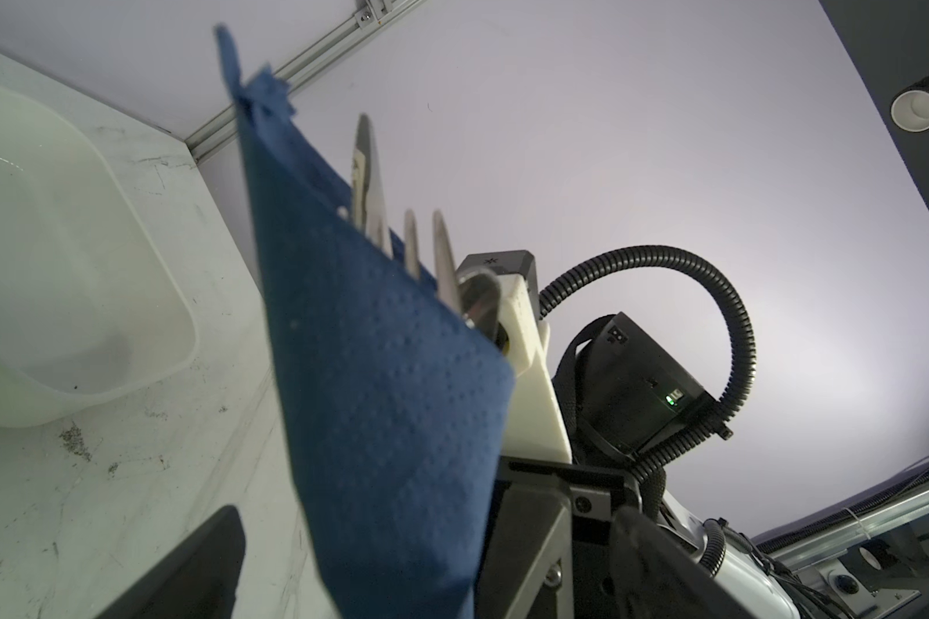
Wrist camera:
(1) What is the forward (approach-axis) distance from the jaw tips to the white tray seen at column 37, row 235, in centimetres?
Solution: 28.0 cm along the approach axis.
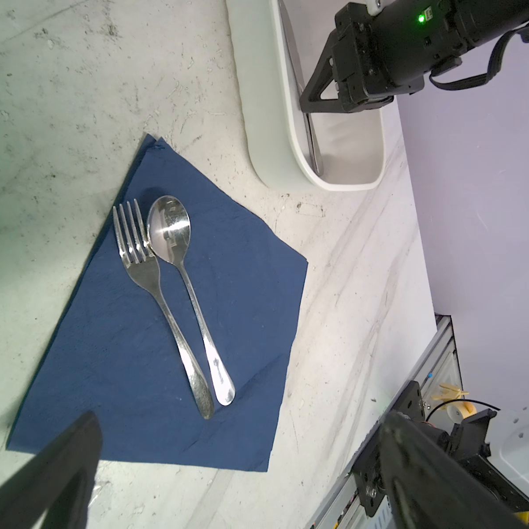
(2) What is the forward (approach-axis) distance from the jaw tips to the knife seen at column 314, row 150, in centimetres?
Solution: 31.0 cm along the approach axis.
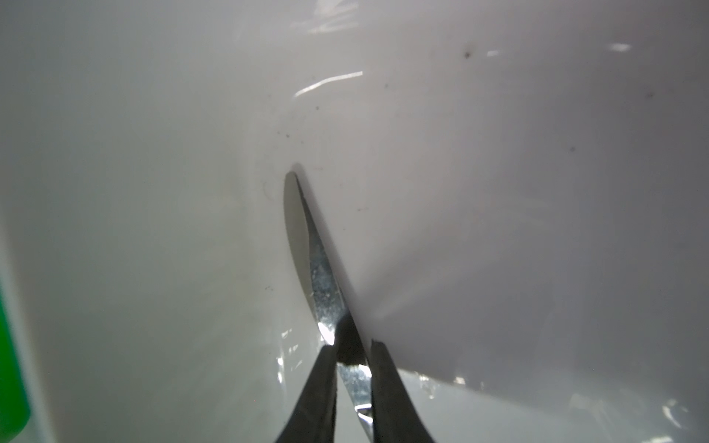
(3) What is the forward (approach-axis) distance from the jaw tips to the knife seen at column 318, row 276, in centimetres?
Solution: 1.8 cm along the approach axis.
